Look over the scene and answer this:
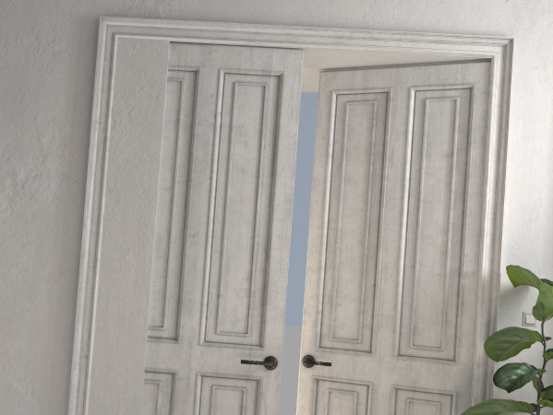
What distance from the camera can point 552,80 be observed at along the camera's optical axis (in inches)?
190

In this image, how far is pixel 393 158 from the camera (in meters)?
5.00

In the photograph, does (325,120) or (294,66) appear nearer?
(294,66)

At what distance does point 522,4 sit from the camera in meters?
4.88

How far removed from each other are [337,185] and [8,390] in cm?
233

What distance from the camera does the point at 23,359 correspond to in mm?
4627

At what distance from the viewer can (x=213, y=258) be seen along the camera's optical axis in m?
4.74

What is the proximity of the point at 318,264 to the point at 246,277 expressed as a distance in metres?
0.56

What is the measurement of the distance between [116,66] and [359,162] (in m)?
1.57

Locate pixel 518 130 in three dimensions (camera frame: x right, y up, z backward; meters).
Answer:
(1.37, 0.43, -4.79)

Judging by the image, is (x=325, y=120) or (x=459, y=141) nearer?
(x=459, y=141)

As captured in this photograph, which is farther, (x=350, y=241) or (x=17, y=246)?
(x=350, y=241)

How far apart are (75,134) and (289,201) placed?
132cm

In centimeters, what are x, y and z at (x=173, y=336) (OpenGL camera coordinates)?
(-60, -75, -469)

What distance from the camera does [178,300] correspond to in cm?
471

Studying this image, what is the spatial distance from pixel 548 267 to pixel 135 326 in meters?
2.37

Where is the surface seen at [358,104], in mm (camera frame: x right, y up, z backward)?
(502, 631, -5152)

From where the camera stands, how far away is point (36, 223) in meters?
4.72

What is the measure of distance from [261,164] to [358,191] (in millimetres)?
668

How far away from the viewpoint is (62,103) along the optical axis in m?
4.80

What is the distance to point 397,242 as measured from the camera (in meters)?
4.92
